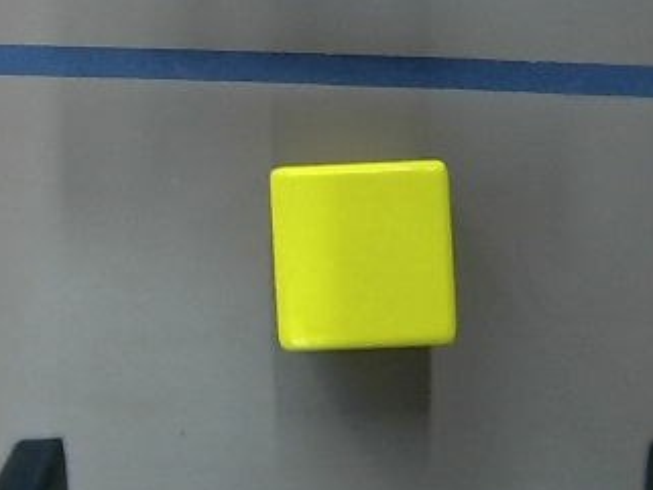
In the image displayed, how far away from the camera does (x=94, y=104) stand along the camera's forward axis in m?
0.297

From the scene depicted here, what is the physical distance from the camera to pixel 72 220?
29.9cm

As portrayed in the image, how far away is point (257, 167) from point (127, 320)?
0.212ft

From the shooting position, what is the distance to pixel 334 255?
0.845ft

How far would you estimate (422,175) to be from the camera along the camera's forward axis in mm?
257

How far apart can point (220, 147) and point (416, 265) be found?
80 millimetres

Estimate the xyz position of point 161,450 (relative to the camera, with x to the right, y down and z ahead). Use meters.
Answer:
(-0.053, 0.066, 0.306)

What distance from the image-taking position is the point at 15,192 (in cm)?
29.7

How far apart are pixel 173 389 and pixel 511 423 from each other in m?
0.108

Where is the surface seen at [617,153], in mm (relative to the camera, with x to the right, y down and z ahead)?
(92, -29, 307)

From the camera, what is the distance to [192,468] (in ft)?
1.008

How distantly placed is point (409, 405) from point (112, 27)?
15.4cm

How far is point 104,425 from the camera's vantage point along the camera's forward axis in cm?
30.5

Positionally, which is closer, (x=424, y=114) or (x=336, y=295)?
(x=336, y=295)

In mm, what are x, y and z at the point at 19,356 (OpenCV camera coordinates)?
(-99, 36, 301)

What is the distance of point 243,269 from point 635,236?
0.411 ft

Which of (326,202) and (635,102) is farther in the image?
(635,102)

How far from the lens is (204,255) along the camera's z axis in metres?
0.303

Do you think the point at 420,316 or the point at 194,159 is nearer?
the point at 420,316

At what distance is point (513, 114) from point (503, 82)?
11mm

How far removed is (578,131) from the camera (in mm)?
305
